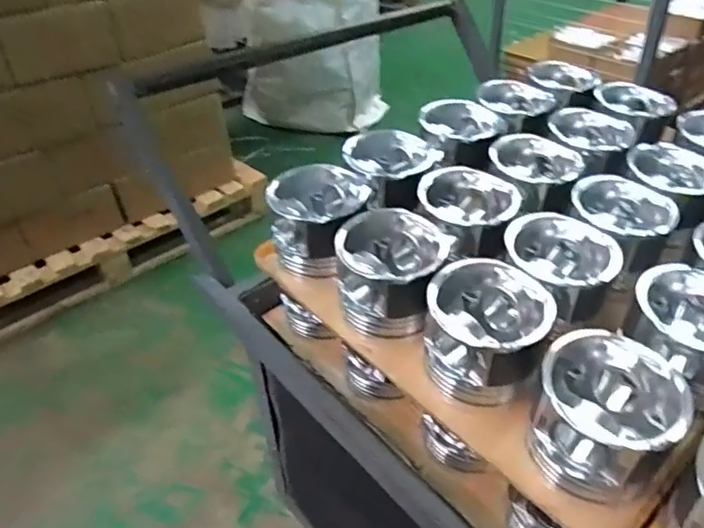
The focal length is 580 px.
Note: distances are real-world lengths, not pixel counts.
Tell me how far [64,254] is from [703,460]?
1.885 m

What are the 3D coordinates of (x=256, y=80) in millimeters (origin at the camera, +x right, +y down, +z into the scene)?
(-407, -796, 2525)

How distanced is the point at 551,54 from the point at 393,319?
6.833ft

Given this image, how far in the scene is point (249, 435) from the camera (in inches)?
57.03

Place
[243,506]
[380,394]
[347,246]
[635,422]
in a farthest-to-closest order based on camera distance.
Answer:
[243,506] > [380,394] > [347,246] > [635,422]

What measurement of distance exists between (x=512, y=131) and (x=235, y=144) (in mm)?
1983

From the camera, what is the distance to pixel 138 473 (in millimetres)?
1467

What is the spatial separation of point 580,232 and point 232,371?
117.5cm

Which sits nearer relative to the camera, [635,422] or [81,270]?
[635,422]

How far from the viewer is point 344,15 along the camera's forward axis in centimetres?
244.6

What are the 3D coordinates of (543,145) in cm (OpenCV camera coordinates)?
(25.5, -15.7, 75.1)

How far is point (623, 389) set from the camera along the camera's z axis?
19.16 inches

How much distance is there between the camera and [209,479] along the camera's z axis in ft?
4.631

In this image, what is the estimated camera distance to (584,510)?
47.8 cm

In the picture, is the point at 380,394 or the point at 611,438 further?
the point at 380,394

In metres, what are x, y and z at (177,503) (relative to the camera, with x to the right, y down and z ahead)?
(-0.371, 0.511, 1.253)

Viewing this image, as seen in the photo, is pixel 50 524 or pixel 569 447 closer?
pixel 569 447

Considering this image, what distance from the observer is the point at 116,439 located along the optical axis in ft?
5.036

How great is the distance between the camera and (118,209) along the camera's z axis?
1893mm

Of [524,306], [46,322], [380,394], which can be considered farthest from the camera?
[46,322]

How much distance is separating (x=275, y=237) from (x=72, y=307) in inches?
59.15

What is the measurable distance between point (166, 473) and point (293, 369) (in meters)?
0.838

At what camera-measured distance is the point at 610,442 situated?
0.414 meters
